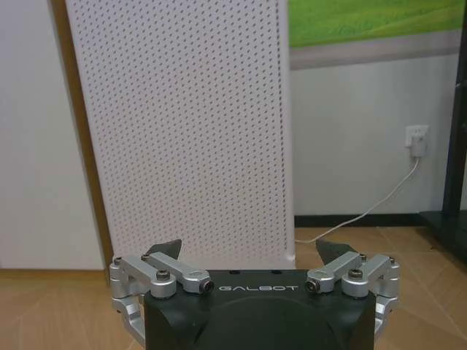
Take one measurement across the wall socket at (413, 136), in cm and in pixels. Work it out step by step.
Actual size ~ 7.2 cm
Edges: (406, 136), (425, 136)
Size in pixels = 425 - 406 = 19 px
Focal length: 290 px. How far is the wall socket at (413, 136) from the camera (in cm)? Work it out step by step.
Distance from the camera = focal length * actual size / size in pixels = 290 * 7.2 / 19 = 109.9 cm
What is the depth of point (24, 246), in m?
0.969
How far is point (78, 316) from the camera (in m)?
0.848
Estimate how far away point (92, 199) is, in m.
0.888
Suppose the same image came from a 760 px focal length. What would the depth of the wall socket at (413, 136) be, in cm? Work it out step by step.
Distance from the camera = focal length * actual size / size in pixels = 760 * 7.2 / 19 = 288.0 cm
